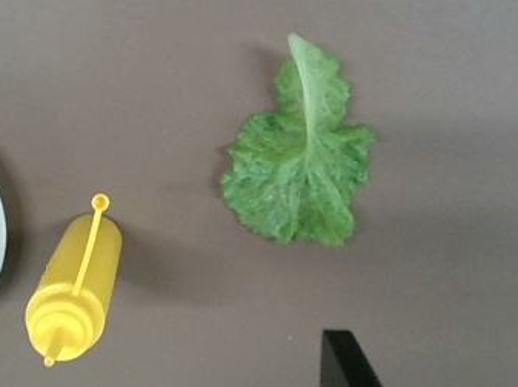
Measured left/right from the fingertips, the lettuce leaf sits 3.6 in to the right.
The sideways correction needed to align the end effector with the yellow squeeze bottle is 2.3 in to the left.
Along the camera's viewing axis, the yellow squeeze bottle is 13.5 in out.
